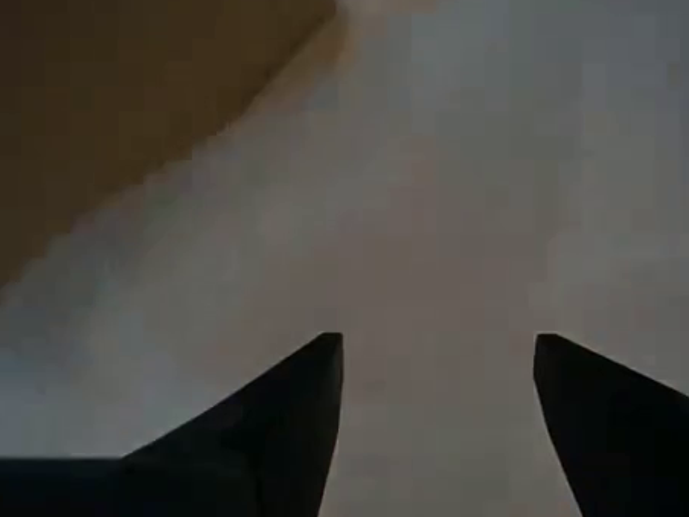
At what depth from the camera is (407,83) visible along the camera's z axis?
0.245 metres

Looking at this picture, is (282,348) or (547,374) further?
(282,348)

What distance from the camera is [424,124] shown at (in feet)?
0.769

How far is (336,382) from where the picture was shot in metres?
0.094

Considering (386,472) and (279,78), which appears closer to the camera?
(386,472)

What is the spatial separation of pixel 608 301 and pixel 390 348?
0.090 metres

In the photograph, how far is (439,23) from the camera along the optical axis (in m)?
0.257

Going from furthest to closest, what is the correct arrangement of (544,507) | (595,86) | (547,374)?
1. (595,86)
2. (544,507)
3. (547,374)

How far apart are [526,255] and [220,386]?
0.447 feet

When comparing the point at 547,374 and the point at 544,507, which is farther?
the point at 544,507

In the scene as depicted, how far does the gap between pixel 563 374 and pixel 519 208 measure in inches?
5.36

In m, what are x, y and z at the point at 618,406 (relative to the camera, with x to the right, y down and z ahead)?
(0.041, 0.022, 0.069)

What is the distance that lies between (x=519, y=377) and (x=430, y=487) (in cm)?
5.2

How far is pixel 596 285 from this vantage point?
19.1 centimetres

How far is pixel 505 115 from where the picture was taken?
22.9 cm

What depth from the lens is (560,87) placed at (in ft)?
0.754

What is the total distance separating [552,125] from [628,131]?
1.35 inches

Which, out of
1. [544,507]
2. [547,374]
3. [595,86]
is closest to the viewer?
[547,374]

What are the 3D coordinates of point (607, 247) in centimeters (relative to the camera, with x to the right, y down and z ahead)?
(11.0, -0.5, 19.6)

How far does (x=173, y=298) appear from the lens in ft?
0.723

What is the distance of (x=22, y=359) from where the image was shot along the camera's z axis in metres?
0.220

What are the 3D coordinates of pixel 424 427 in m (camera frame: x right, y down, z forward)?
(0.030, 0.064, 0.182)

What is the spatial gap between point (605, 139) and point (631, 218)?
4.1cm
